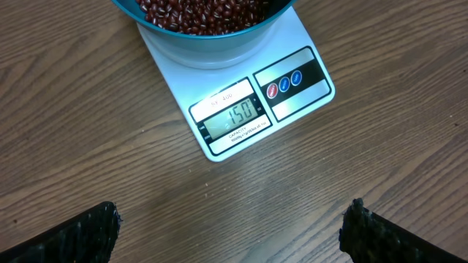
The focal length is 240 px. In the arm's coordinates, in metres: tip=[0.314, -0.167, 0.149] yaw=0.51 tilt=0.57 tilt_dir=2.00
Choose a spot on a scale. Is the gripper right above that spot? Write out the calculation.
Scale: pixel (243, 94)
Where the gripper would land: (226, 181)
Offset right in the picture: about 0.016 m
Offset up in the picture: about 0.087 m
Picture right, in the arm's axes = (cos(yaw), sin(yaw)) = (cos(0.51), sin(0.51)) = (0.873, 0.488)
Picture up, in the arm's axes = (-sin(yaw), cos(yaw)) = (-0.488, 0.873)
Move = offset right * picture right + offset up * picture up = 0.016 * (0.873, 0.488) + 0.087 * (-0.488, 0.873) = (-0.028, 0.084) m
Goal = tip + move = (0.314, -0.167) + (-0.028, 0.084) = (0.286, -0.083) m
Distance to move = sqrt((-0.028)^2 + 0.084^2) = 0.089 m
Lined up (within 0.02 m)? 0.089 >= 0.02, so no
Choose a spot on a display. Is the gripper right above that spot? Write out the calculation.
Display: pixel (239, 113)
Where the gripper would land: (226, 181)
Offset right in the picture: about 0.012 m
Offset up in the picture: about 0.069 m
Picture right, in the arm's axes = (cos(yaw), sin(yaw)) = (cos(0.51), sin(0.51)) = (0.873, 0.488)
Picture up, in the arm's axes = (-sin(yaw), cos(yaw)) = (-0.488, 0.873)
Move = offset right * picture right + offset up * picture up = 0.012 * (0.873, 0.488) + 0.069 * (-0.488, 0.873) = (-0.023, 0.066) m
Goal = tip + move = (0.314, -0.167) + (-0.023, 0.066) = (0.291, -0.101) m
Distance to move = sqrt((-0.023)^2 + 0.066^2) = 0.070 m
Lined up (within 0.02 m)? 0.070 >= 0.02, so no
